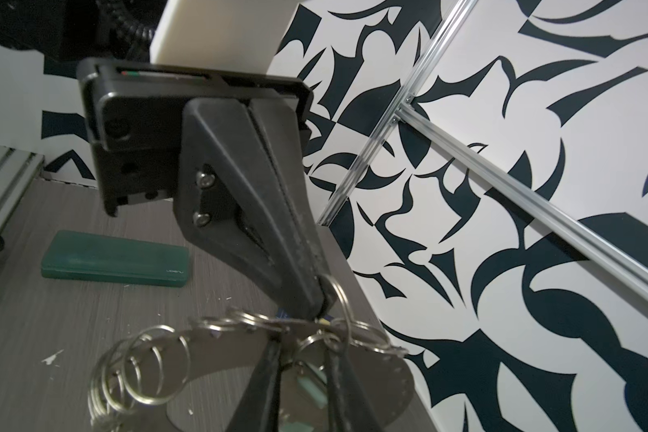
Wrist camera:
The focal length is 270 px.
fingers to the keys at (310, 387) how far roughly 2.2 cm
